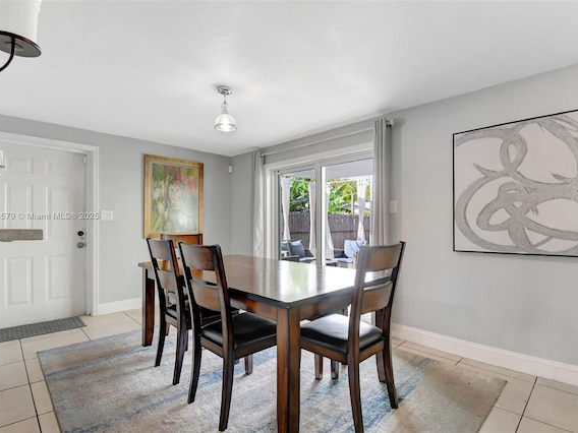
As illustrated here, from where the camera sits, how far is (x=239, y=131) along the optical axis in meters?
3.85

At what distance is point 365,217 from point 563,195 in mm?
1758

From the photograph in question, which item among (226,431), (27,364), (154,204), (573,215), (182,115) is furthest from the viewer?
(154,204)

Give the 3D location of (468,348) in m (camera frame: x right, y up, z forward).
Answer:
(1.49, -1.09, 2.62)

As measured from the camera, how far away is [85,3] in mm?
1651

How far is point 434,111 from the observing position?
288cm

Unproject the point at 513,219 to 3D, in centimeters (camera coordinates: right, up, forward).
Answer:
(171, -2, 241)

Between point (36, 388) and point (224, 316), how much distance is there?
1.57 m

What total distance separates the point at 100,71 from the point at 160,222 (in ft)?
7.74

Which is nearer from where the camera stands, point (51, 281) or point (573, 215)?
point (573, 215)

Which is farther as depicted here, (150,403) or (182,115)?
(182,115)

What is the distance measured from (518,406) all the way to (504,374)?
0.44 m

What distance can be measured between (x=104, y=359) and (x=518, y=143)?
3.64 metres

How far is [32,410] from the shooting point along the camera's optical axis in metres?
1.93

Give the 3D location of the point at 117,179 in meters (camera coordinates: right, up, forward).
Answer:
(-2.14, 0.46, 4.03)

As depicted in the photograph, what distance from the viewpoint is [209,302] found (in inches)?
69.6

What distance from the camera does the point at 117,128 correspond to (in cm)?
376

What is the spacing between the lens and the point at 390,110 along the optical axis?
3.11 m

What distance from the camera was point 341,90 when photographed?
106 inches

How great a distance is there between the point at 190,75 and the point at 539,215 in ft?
9.02

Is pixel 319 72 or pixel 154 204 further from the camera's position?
pixel 154 204

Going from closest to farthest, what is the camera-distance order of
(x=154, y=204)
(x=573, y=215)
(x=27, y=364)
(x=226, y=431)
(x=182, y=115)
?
(x=226, y=431) → (x=573, y=215) → (x=27, y=364) → (x=182, y=115) → (x=154, y=204)

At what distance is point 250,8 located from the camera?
166 centimetres
